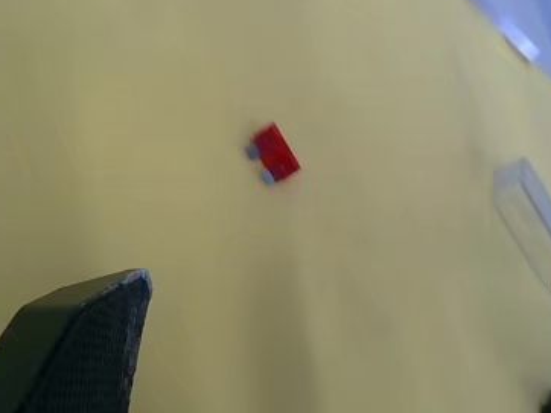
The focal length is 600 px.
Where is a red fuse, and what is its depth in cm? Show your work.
Location: (270, 148)
Endpoints: (257, 133), (285, 178)
Size in pixels = sqrt((285 - 257)**2 + (178 - 133)**2) = 53 px
Physical size ~ 1.8 cm
Distance from the camera = focal length * physical size / size in pixels = 600 * 1.8 / 53 = 20.4 cm
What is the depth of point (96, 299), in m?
0.078
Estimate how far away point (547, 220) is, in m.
0.388
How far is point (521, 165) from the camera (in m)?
0.384
